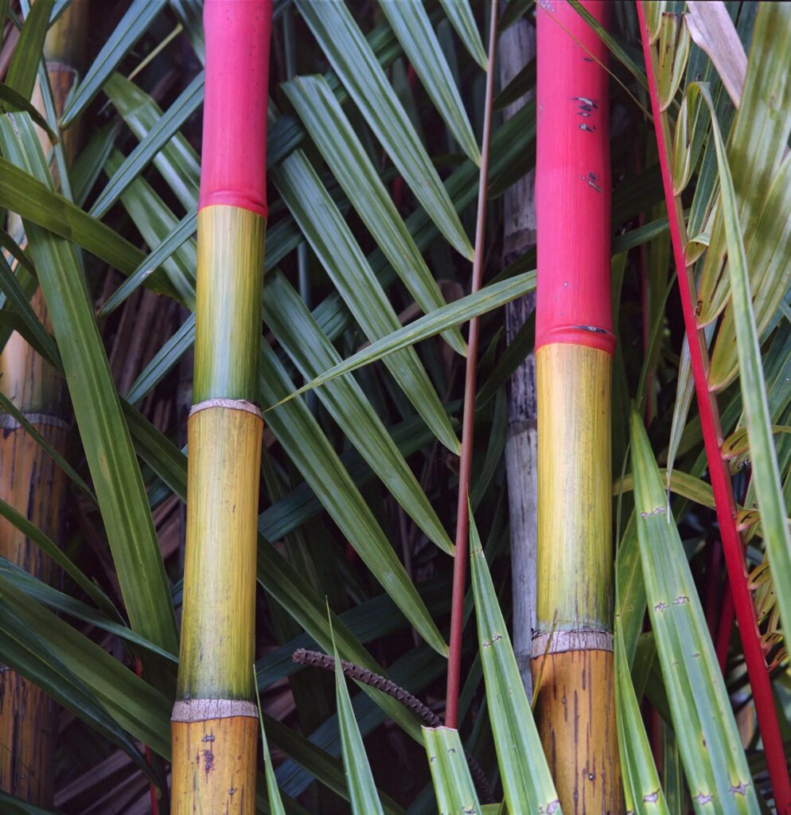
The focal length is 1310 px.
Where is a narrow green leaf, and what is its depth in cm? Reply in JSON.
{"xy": [341, 497], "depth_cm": 109.1}
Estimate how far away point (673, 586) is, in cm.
91.7
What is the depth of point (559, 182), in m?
1.024
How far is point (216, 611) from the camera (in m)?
0.949
